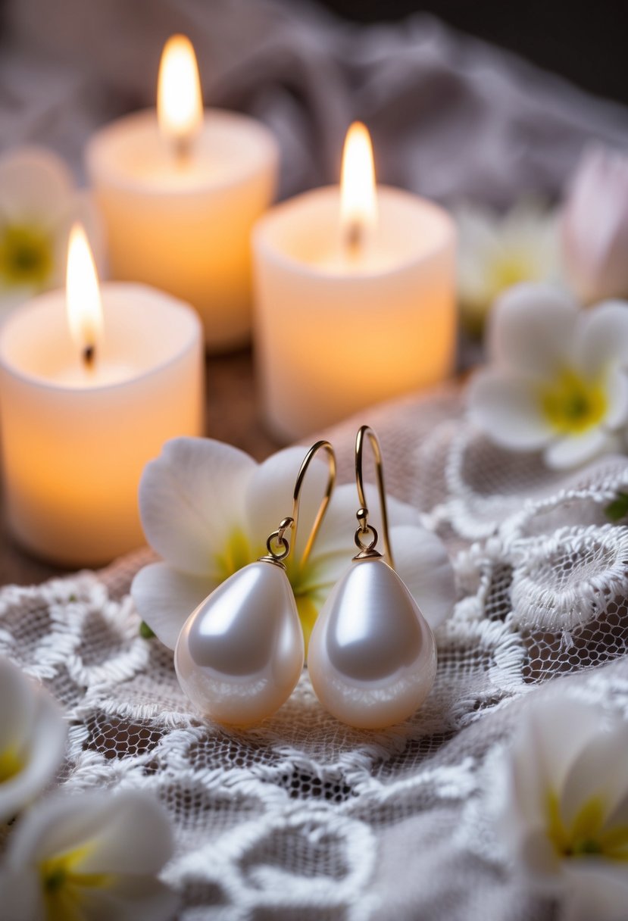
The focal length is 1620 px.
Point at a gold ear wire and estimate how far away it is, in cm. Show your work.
Pixel: (362, 499)
Endpoints: (366, 426), (375, 554)
Size in pixels = sqrt((375 - 366)**2 + (554 - 426)**2) = 128 px
Actual size ~ 1.6 cm
Distance from the camera = focal length * actual size / size in pixels = 1620 * 1.6 / 128 = 20.2 cm
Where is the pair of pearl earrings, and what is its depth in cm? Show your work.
Pixel: (342, 638)
Endpoints: (188, 694), (401, 580)
Size in pixels = sqrt((401 - 188)**2 + (694 - 580)**2) = 242 px
Actual size ~ 2.8 cm
Distance from the camera = focal length * actual size / size in pixels = 1620 * 2.8 / 242 = 18.7 cm
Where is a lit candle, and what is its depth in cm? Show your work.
Pixel: (350, 298)
Endpoints: (314, 430), (367, 132)
Size in pixels = sqrt((367 - 314)**2 + (430 - 132)**2) = 303 px
Actual size ~ 4.9 cm
Distance from the camera = focal length * actual size / size in pixels = 1620 * 4.9 / 303 = 26.2 cm
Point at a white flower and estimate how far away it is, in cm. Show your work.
Pixel: (239, 521)
Endpoints: (143, 519), (447, 554)
Size in pixels = sqrt((447 - 143)**2 + (554 - 519)**2) = 306 px
Actual size ~ 3.9 cm
Distance from the camera = focal length * actual size / size in pixels = 1620 * 3.9 / 306 = 20.6 cm
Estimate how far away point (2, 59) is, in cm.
32.9
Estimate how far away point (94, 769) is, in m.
0.19
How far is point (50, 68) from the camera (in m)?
0.33
